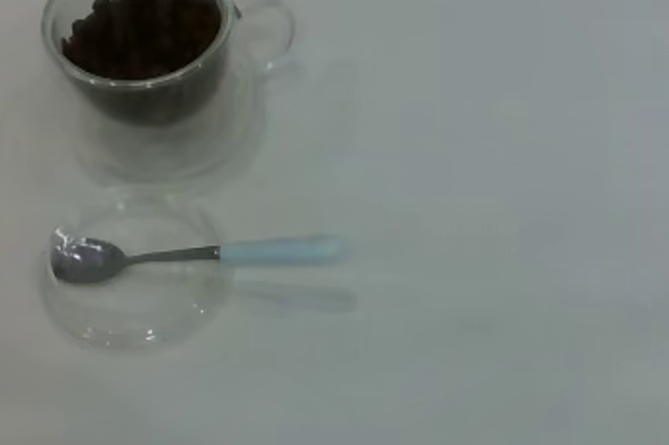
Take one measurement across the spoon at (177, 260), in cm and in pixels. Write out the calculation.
Actual span: about 13.5 cm
Opposite edges: (49, 260), (336, 260)
Span in pixels = 336 - 49 = 287 px
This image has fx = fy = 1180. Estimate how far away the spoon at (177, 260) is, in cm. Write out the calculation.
Distance = focal length * actual span / span in pixels = 1180 * 13.5 / 287 = 55.5 cm
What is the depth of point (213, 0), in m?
0.556
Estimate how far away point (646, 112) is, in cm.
61.3
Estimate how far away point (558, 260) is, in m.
0.565
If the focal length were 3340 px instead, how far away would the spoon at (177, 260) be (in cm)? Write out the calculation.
Distance = focal length * actual span / span in pixels = 3340 * 13.5 / 287 = 157.1 cm
